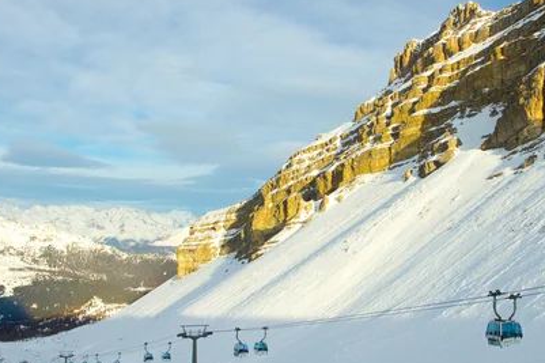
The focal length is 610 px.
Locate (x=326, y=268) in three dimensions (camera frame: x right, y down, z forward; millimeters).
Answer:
(6095, 9708, 67695)

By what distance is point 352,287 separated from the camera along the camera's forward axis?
59382 mm

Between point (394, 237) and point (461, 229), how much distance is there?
11.0 meters

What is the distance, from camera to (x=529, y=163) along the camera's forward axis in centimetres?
6355

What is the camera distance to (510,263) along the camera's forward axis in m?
44.2

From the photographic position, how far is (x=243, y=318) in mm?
67913

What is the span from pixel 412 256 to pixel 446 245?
4.10 metres

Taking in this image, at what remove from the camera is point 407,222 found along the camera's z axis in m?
69.1

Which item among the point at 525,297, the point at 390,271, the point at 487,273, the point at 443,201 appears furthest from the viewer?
the point at 443,201

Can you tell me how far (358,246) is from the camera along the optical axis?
226 ft

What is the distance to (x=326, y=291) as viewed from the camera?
202 feet

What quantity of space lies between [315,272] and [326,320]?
14.7 meters

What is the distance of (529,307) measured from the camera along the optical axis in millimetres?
36076

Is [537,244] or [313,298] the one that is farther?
[313,298]

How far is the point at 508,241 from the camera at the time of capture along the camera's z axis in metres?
48.2

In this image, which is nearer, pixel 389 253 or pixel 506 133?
pixel 389 253

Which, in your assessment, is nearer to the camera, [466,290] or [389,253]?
[466,290]

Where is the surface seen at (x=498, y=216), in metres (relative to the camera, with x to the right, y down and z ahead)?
(20.75, 3.25, 54.61)

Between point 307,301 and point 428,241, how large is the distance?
1362 cm

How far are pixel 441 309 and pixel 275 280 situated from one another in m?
37.5

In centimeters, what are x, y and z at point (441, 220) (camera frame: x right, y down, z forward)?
(1799, 421, 6386)

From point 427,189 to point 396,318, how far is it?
32.4m

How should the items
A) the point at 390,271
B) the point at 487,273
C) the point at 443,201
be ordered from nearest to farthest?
the point at 487,273, the point at 390,271, the point at 443,201
